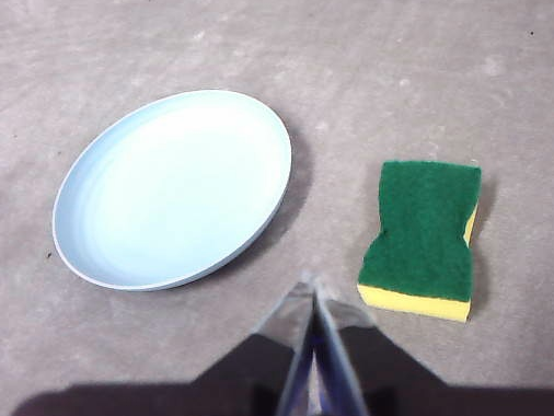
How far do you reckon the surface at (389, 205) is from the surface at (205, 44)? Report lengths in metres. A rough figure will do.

0.33

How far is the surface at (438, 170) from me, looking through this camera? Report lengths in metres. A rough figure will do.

0.33

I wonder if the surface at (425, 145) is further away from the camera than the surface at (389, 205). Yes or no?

yes

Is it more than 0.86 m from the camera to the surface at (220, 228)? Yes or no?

no

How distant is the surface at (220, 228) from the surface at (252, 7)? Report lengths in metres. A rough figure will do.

0.31

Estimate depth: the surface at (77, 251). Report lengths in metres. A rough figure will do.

0.40

